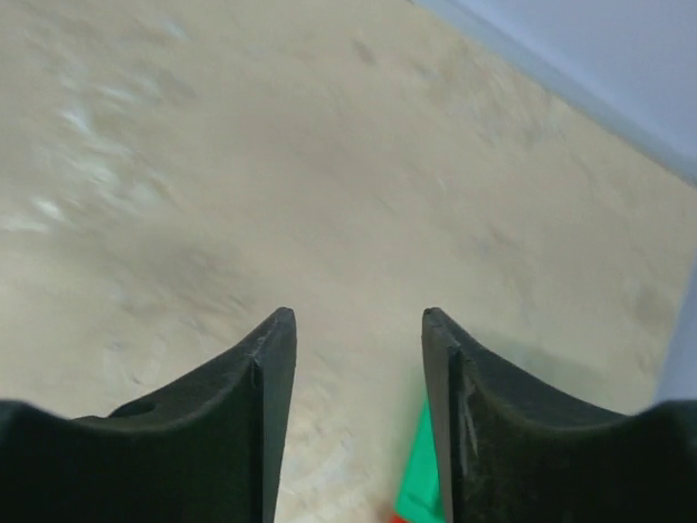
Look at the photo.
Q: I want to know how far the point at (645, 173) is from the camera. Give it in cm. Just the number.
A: 49.1
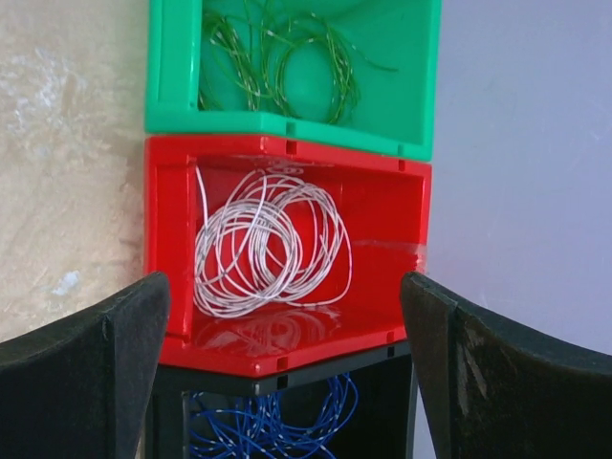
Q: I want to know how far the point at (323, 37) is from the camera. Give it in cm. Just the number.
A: 31.4
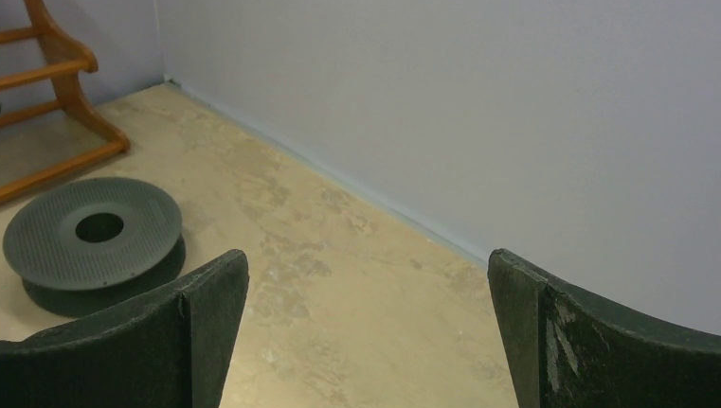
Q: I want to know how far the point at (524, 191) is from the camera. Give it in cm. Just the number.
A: 65.2
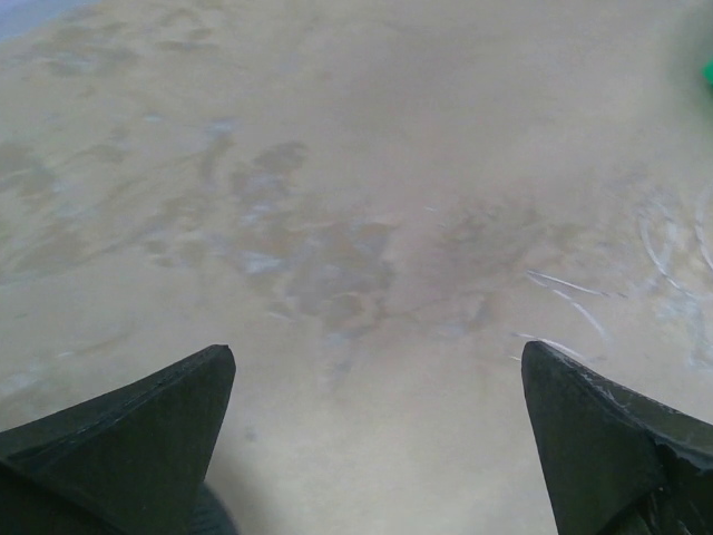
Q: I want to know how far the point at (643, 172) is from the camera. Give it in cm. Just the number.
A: 32.5
